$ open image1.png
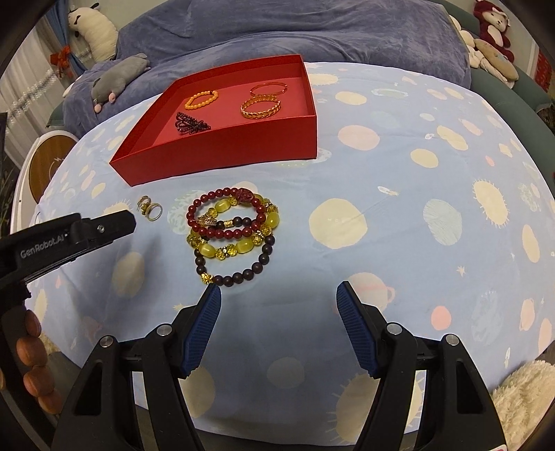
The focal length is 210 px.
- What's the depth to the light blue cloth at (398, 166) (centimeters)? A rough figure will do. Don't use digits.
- Eighteen centimetres.
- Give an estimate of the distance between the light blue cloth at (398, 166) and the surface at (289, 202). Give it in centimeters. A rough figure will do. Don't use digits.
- Twelve centimetres.
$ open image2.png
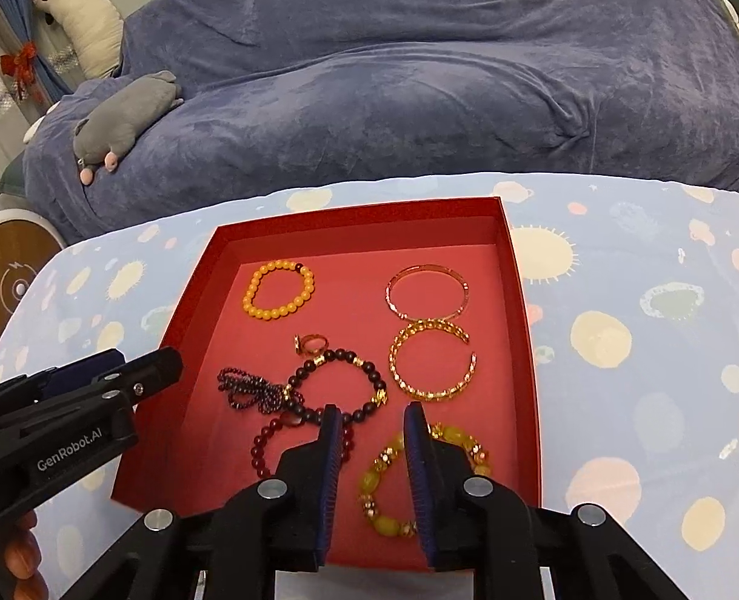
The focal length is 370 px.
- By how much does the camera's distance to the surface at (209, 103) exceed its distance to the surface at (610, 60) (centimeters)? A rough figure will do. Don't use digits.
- Thirty-one centimetres.
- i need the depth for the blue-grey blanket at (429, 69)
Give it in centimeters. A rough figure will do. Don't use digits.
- Seventy-one centimetres.
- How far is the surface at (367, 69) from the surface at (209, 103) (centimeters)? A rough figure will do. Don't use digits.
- Fifty centimetres.
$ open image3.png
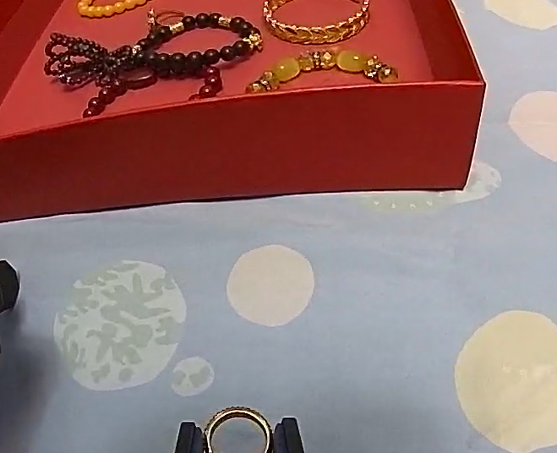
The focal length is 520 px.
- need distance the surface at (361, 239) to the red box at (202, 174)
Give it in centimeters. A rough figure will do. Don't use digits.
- Six centimetres.
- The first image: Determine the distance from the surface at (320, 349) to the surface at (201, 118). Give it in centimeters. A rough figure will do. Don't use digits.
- Thirty-three centimetres.
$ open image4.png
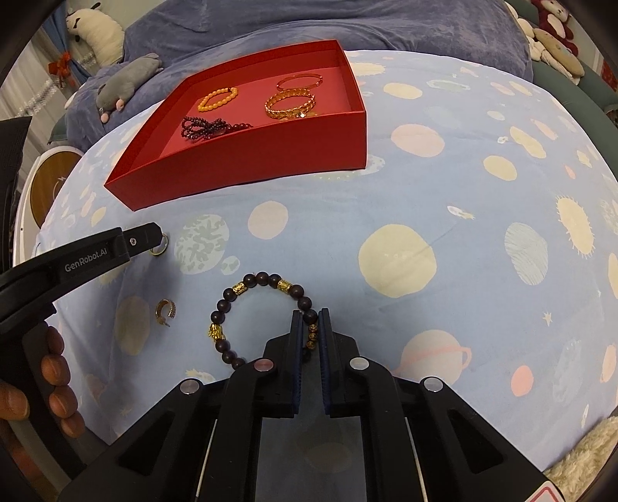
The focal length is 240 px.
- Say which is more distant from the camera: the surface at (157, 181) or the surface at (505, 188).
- The surface at (157, 181).
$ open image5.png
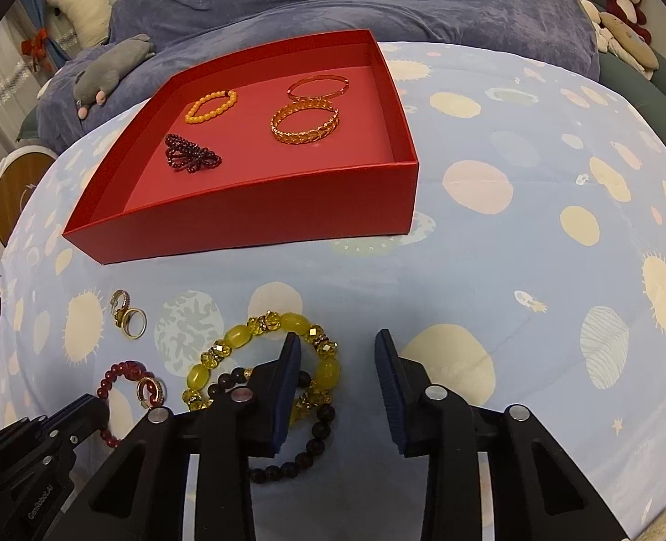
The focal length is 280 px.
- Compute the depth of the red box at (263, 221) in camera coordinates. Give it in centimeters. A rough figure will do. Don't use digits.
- Fourteen centimetres.
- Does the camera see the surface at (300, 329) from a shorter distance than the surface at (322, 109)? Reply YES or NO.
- YES.
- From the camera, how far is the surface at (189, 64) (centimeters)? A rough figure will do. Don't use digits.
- Sixty-two centimetres.
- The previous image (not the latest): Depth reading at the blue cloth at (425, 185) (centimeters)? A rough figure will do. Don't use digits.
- Fifteen centimetres.
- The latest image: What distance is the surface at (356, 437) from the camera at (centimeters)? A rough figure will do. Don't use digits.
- Eleven centimetres.
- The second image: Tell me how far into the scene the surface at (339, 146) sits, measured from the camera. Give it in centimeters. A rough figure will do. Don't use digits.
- Seventy-five centimetres.
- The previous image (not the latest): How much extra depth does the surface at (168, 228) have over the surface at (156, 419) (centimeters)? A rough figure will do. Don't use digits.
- Thirteen centimetres.
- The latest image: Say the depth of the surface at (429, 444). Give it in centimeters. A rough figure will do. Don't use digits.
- Six centimetres.
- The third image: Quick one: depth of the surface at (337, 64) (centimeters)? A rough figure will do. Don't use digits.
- Twenty-four centimetres.
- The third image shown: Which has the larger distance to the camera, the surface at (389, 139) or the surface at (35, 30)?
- The surface at (35, 30).
